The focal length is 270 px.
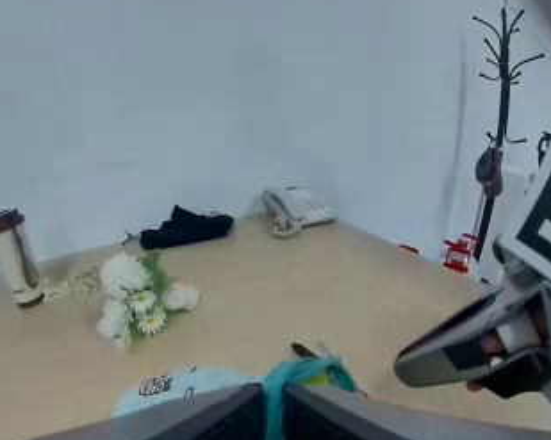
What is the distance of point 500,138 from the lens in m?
1.201

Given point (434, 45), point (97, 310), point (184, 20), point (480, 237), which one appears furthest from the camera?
point (480, 237)

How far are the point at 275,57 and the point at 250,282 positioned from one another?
0.703 metres

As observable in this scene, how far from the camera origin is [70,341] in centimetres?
32.7

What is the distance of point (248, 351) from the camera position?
317 millimetres

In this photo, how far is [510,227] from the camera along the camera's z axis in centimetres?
11.4

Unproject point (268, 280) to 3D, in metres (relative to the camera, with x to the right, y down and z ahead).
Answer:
(-0.014, 0.113, 0.490)

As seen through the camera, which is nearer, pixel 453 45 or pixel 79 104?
pixel 79 104

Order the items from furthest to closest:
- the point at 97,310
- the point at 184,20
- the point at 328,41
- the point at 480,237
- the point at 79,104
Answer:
the point at 480,237, the point at 328,41, the point at 184,20, the point at 79,104, the point at 97,310

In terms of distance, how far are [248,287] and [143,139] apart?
512 mm

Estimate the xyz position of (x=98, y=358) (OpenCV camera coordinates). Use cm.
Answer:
(-24.6, 18.5, 29.8)

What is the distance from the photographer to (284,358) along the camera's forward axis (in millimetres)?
303

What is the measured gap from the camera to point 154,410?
74mm

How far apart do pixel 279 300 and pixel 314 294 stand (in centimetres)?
6.2

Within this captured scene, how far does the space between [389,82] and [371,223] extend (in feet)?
2.012

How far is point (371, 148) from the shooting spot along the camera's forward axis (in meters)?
1.068

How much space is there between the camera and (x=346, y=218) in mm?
1096

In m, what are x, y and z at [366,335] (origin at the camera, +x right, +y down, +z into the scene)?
(0.126, 0.158, 0.335)

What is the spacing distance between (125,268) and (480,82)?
2.056 meters

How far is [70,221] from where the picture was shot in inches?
25.01

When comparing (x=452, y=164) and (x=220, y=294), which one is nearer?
(x=220, y=294)

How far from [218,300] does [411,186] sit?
116.2 cm
